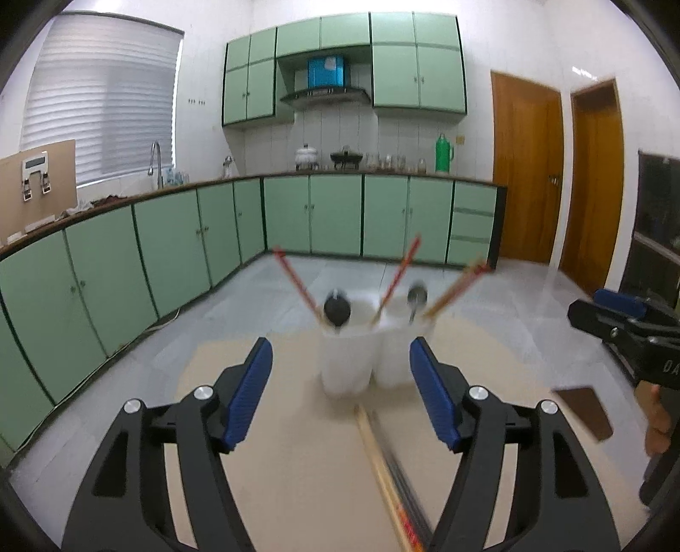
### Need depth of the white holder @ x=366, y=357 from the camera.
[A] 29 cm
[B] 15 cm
[A] 29 cm

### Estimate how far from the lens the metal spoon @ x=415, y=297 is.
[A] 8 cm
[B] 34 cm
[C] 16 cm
[B] 34 cm

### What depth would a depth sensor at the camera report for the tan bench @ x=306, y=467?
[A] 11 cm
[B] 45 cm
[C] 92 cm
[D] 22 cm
[D] 22 cm

